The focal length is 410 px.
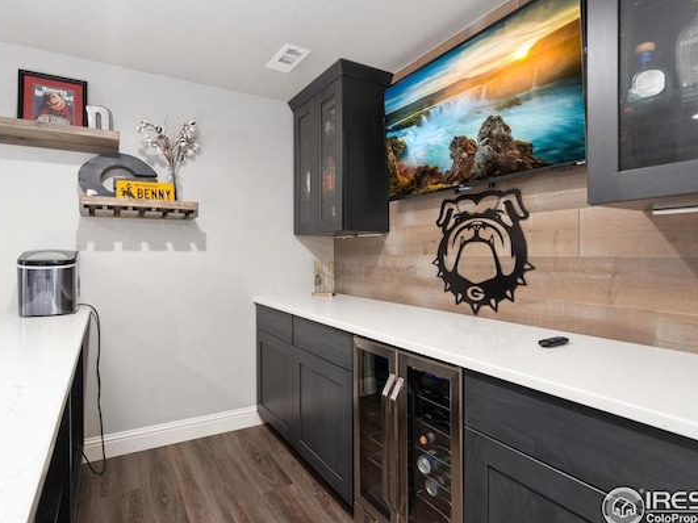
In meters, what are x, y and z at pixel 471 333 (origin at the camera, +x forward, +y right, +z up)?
(1.66, 0.50, -0.29)

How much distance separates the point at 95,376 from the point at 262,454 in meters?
1.13

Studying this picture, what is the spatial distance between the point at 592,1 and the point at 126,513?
8.98 ft

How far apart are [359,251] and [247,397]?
134 centimetres

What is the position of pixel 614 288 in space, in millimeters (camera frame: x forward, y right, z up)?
(1525, 980, -101)

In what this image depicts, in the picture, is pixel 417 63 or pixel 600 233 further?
pixel 417 63

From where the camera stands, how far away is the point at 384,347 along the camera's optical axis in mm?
1623

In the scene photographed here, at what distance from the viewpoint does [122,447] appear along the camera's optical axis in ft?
8.21

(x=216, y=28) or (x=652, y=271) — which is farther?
(x=216, y=28)

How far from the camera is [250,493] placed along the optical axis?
207 cm

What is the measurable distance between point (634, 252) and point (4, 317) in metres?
2.82

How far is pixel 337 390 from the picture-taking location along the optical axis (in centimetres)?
193

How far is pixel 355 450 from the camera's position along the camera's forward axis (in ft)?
5.88

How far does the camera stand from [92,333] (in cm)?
245

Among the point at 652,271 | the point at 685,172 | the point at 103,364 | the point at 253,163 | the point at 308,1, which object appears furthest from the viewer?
the point at 253,163

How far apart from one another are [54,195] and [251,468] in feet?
6.43

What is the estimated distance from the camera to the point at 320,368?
2076 millimetres

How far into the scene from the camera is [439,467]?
4.71ft

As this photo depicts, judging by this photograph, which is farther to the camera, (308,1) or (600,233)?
(308,1)

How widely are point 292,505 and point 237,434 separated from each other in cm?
97

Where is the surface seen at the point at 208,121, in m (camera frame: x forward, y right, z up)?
(2.83, -0.97, 0.96)

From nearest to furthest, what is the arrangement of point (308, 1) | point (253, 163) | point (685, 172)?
1. point (685, 172)
2. point (308, 1)
3. point (253, 163)

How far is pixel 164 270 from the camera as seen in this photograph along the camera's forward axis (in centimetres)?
268
